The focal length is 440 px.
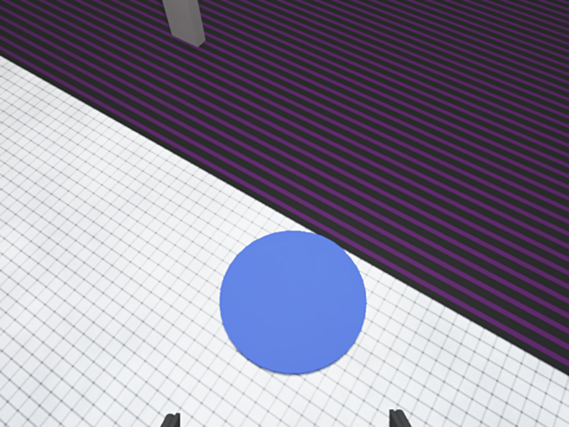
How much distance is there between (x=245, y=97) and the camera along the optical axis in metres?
1.46

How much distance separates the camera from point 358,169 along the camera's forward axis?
4.295 ft

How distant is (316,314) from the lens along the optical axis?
303 mm

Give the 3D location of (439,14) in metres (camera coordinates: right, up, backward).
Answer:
(0.587, 0.751, -1.650)

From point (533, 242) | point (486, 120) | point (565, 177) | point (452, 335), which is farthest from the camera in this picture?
point (486, 120)

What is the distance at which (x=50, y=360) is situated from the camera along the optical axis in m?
0.29

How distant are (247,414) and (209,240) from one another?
0.13 meters

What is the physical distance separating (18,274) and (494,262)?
1.13m

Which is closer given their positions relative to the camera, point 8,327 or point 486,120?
point 8,327

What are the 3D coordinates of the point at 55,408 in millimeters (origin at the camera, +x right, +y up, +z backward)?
(-147, -125, -279)

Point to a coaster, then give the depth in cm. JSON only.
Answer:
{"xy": [292, 302], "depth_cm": 30.8}

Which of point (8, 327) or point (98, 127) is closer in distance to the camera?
point (8, 327)

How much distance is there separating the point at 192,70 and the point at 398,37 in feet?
2.47

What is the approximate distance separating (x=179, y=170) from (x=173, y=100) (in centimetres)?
117.1

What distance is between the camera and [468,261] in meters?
1.16

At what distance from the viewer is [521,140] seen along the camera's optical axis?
4.451ft

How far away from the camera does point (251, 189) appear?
1.28m

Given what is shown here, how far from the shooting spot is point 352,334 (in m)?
0.30
